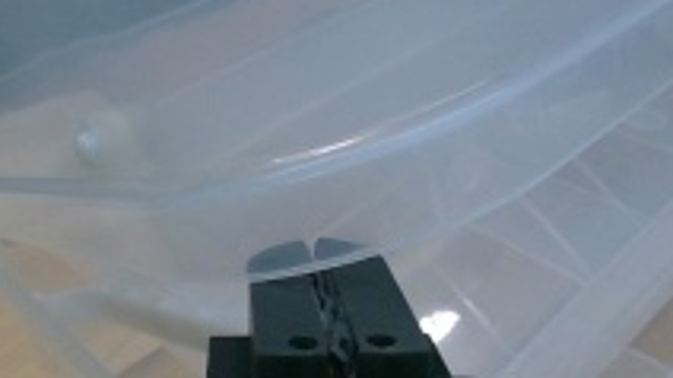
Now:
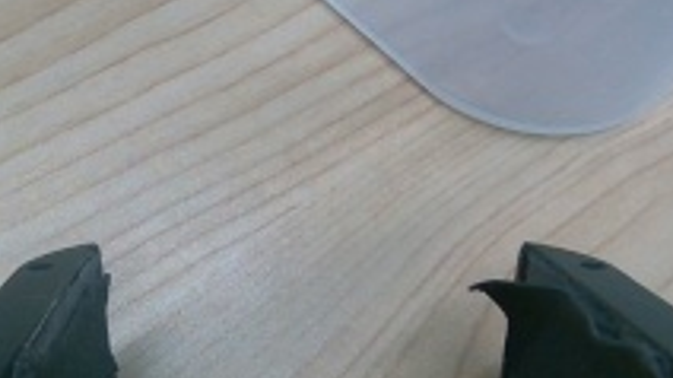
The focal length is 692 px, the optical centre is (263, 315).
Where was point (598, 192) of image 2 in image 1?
out of view
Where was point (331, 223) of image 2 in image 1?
out of view
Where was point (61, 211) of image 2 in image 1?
out of view
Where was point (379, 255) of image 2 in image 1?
out of view
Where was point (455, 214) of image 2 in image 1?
out of view
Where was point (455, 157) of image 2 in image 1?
out of view
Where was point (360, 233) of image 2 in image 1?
out of view
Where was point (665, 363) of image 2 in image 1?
on the gripper
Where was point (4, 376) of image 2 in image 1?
on the gripper
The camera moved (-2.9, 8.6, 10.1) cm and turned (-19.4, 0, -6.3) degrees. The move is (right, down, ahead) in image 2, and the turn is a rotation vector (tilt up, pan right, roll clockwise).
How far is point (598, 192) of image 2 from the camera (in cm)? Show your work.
Match in image 1: out of view, so can't triangulate
Estimated depth: about 12.6 cm
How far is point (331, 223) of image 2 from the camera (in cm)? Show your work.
Match in image 1: out of view, so can't triangulate
Estimated depth: about 12.2 cm
